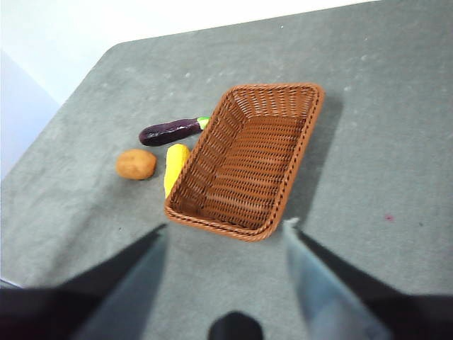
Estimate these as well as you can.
Advance the TCP 0.6 m along its approach direction: would it remain short of the woven basket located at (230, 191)?

No.

